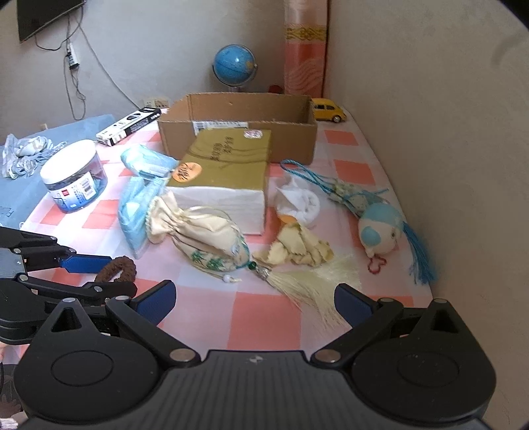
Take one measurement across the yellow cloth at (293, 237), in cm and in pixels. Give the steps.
Real span ~ 3.5 cm
Edges: (293, 222), (293, 262)
Span in pixels = 262 - 222 = 40 px
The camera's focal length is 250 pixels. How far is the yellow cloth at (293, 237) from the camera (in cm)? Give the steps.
Distance from the camera = focal length * real span / span in pixels = 250 * 3.5 / 40 = 21.9 cm
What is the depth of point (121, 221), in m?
0.203
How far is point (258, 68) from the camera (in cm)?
111.0
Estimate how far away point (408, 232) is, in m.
0.246
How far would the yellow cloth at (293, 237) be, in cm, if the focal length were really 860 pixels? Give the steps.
Distance from the camera = focal length * real span / span in pixels = 860 * 3.5 / 40 = 75.2 cm
